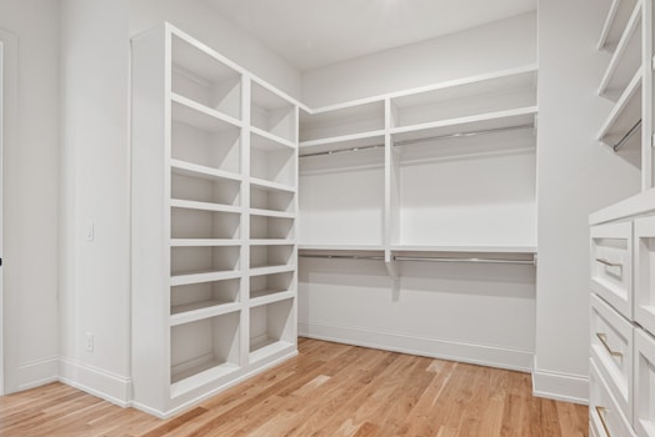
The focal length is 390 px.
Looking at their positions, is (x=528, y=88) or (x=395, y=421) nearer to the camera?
(x=395, y=421)

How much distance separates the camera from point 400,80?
11.8 feet

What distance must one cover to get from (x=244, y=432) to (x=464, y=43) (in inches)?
131

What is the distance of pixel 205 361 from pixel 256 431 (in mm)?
988

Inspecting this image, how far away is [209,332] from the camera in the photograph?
9.39 feet

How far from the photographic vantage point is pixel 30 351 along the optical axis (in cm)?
242

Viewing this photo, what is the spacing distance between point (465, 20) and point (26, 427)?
3997 mm

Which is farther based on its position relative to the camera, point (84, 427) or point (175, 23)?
point (175, 23)

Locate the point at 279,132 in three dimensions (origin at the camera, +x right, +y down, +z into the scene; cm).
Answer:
(-44, -77, 351)

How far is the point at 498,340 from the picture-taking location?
3127mm

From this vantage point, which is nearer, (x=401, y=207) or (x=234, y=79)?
(x=234, y=79)

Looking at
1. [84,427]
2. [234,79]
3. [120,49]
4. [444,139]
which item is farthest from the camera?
[444,139]

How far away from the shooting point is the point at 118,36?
7.74 feet

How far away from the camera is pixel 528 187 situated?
312cm

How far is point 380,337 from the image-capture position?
11.6 feet

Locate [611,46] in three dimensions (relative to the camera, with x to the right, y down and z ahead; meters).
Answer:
(1.70, -1.03, 2.52)

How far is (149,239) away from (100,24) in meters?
1.46

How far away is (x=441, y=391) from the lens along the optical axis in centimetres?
261

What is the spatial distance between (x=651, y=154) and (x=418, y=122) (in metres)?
1.95

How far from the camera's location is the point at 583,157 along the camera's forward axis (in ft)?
8.38

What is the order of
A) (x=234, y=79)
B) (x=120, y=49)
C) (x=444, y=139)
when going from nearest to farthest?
(x=120, y=49) < (x=234, y=79) < (x=444, y=139)

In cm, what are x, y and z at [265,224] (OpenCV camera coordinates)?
(-58, 5, 357)

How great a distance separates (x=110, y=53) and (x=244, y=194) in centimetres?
122
